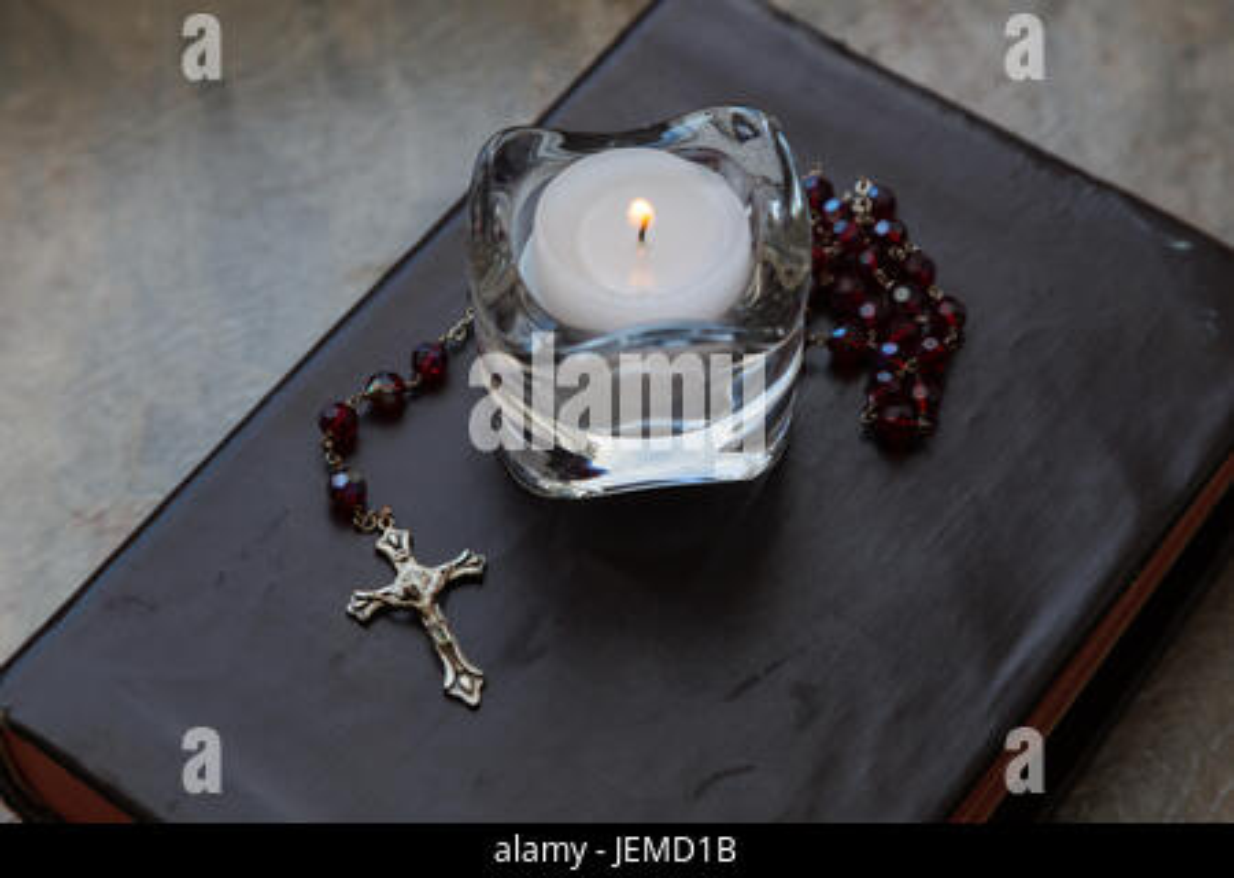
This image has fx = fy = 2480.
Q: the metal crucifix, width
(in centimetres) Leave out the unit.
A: 2.4
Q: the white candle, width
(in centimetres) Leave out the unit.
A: 3.9
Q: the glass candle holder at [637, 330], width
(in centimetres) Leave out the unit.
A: 6.0
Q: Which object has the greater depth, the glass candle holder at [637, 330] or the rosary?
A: rosary
